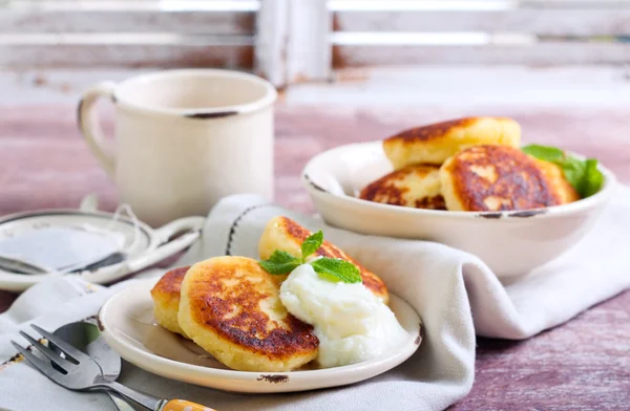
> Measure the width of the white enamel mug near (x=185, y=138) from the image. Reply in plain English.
The real-world width of the white enamel mug near (x=185, y=138) is close to 8.8 centimeters.
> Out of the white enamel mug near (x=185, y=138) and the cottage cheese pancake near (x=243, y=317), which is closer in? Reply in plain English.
Between the white enamel mug near (x=185, y=138) and the cottage cheese pancake near (x=243, y=317), the one closer to the camera is the cottage cheese pancake.
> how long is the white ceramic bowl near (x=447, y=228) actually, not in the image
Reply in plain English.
End to end, the white ceramic bowl near (x=447, y=228) spans about 14.8 centimeters.
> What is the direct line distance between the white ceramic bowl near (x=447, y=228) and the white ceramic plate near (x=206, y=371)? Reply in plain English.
A straight line from the white ceramic bowl near (x=447, y=228) to the white ceramic plate near (x=206, y=371) would be 17.5 centimeters long.
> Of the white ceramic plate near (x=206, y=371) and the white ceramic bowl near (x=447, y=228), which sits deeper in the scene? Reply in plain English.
Out of the white ceramic plate near (x=206, y=371) and the white ceramic bowl near (x=447, y=228), the one further from the camera is the white ceramic bowl.
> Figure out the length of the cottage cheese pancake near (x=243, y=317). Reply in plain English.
In the real world, the longest dimension of the cottage cheese pancake near (x=243, y=317) is about 6.6 centimeters.
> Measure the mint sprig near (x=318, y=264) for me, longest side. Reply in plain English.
Measured end to end, the mint sprig near (x=318, y=264) is approximately 4.7 centimeters.
